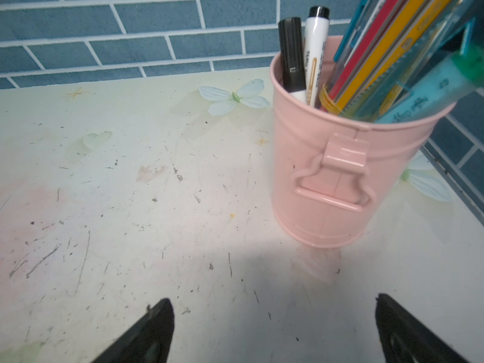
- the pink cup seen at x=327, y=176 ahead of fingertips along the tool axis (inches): 1.6
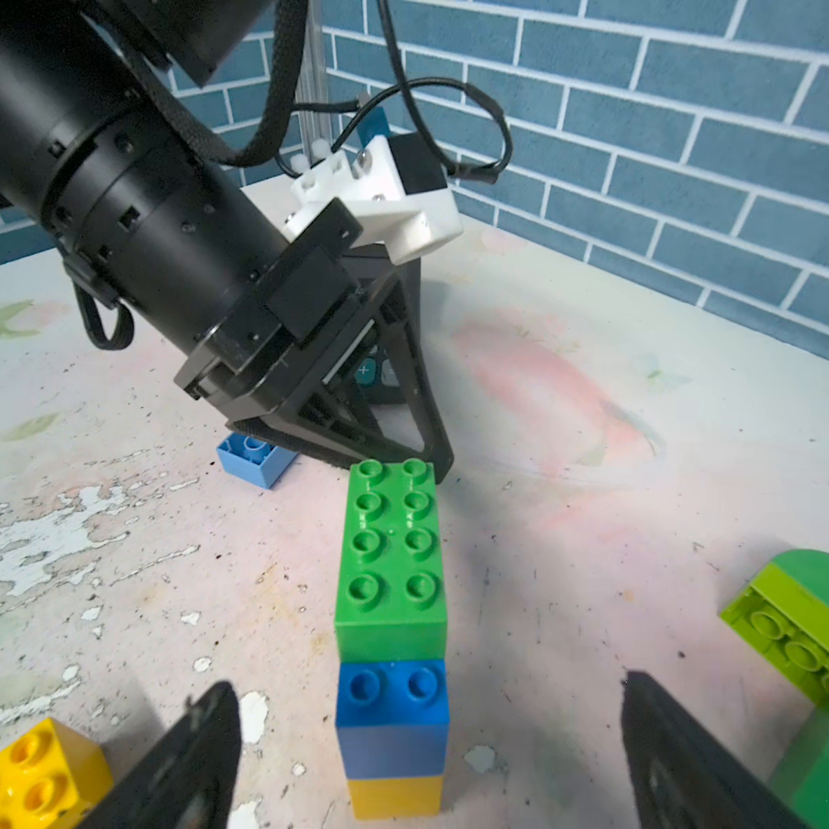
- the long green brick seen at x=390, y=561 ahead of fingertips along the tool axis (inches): 1.7
